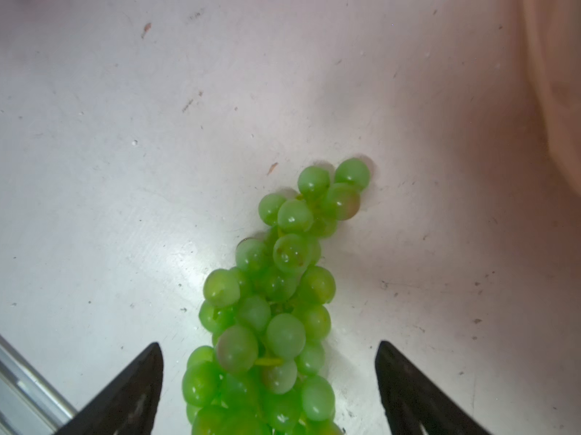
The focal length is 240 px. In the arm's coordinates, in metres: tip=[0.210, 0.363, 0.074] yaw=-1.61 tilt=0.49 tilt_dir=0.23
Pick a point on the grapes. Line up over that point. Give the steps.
Grapes: pixel (285, 294)
Going straight down, the gripper lands at: (271, 335)
Gap right in the image: about 0.005 m
Gap up in the image: about 0.013 m
Image right, in the arm's axes = (cos(yaw), sin(yaw)) = (cos(-1.61), sin(-1.61)) = (-0.039, -0.999)
Image up, in the arm's axes = (-sin(yaw), cos(yaw)) = (0.999, -0.039)
Move = gap right * image right + gap up * image up = 0.005 * (-0.039, -0.999) + 0.013 * (0.999, -0.039) = (0.013, -0.006) m
New position = tip + move = (0.210, 0.363) + (0.013, -0.006) = (0.223, 0.357) m
Length of the move = sqrt(0.013^2 + (-0.006)^2) = 0.014 m
Lined up before moving (within 0.02 m)? 0.014 < 0.02, so yes
